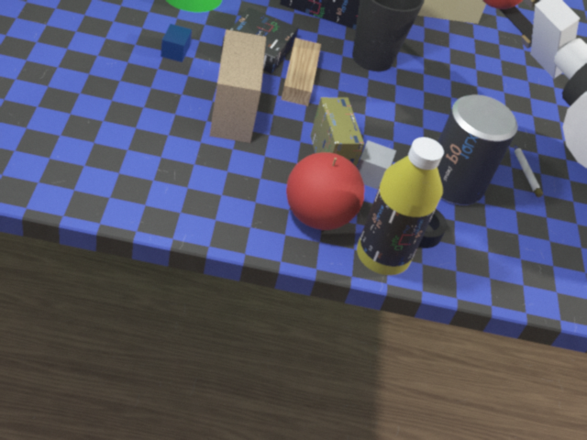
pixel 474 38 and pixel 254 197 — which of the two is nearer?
pixel 254 197

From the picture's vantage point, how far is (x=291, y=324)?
1.667 meters

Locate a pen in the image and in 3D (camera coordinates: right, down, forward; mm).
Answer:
(527, 171), at (287, -59, 1012)

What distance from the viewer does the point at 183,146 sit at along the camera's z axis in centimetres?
94.0

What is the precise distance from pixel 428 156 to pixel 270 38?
37.8 centimetres

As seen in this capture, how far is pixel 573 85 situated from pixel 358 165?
0.912ft

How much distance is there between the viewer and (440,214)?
91.7cm

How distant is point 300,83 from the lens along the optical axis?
1019 mm

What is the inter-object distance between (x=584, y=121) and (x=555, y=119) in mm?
160

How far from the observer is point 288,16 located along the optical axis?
1.150 meters

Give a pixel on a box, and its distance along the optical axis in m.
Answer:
[337,129], 0.914 m

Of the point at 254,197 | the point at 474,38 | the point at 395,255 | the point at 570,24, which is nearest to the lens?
the point at 395,255

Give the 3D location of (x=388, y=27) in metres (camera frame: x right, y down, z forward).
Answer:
(0.119, -0.243, 1.040)

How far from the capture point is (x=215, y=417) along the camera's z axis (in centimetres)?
149.8

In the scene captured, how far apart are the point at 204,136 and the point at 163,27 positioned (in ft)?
0.681

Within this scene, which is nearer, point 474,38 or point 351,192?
point 351,192

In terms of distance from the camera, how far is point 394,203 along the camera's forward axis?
31.36 inches

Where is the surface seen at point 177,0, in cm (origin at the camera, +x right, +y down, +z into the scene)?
(-15.5, -29.4, 110.7)

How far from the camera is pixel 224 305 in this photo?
166.6cm
